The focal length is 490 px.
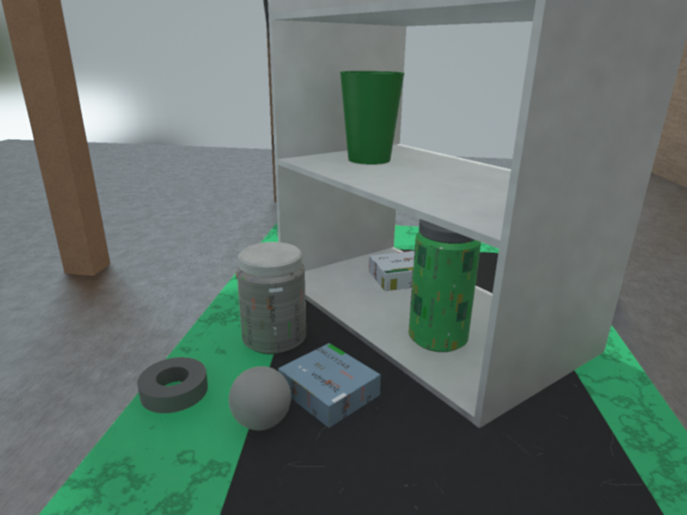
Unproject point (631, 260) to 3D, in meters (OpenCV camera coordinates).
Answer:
(1.466, 0.015, 2.494)

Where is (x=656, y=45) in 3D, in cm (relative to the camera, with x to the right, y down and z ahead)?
(26.9, -18.2, 42.2)

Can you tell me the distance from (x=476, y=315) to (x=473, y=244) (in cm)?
16.0

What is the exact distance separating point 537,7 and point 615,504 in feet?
1.230

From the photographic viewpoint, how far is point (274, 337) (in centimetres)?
55.2

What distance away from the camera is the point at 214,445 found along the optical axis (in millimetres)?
437

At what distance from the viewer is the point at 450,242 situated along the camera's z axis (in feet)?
1.662

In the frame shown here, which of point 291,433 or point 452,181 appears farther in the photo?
point 452,181

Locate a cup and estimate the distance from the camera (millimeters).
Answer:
(370,113), 613 millimeters

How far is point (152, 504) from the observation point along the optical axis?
0.380 meters

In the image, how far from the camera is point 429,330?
549mm

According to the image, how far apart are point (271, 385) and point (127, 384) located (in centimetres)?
128.2

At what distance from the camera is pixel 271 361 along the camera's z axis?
55.4 cm

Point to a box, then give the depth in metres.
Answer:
(331,384), 0.476 metres

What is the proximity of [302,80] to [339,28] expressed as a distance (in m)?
0.088

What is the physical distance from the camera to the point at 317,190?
72.6 cm

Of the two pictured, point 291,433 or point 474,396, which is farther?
point 474,396

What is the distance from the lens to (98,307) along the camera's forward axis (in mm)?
1974
